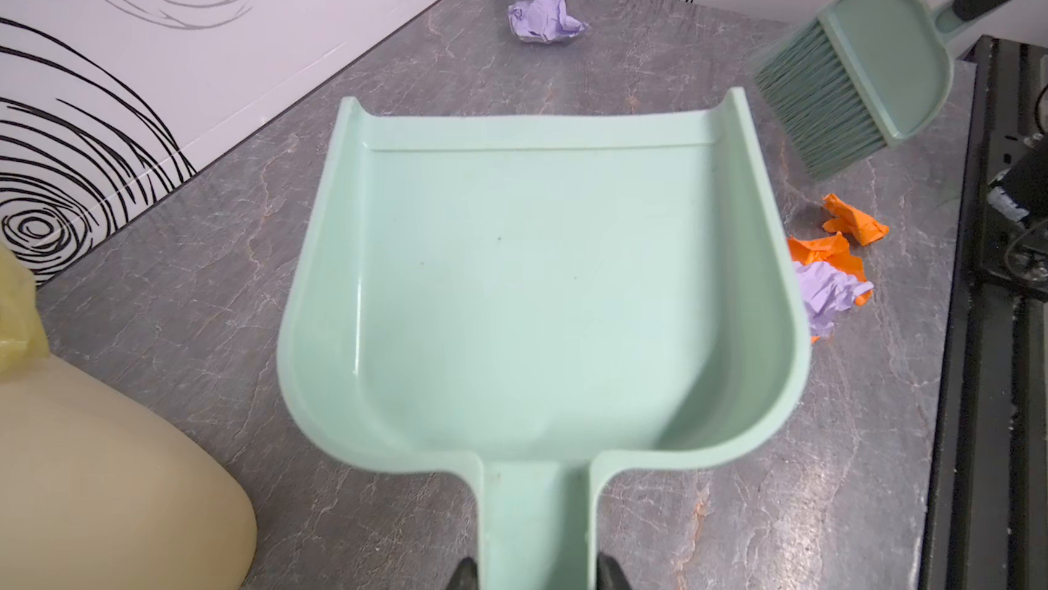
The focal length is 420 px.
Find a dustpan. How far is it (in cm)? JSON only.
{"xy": [528, 270], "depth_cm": 14.1}
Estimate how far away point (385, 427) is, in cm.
12.9
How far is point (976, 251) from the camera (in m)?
0.351
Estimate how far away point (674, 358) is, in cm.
13.4
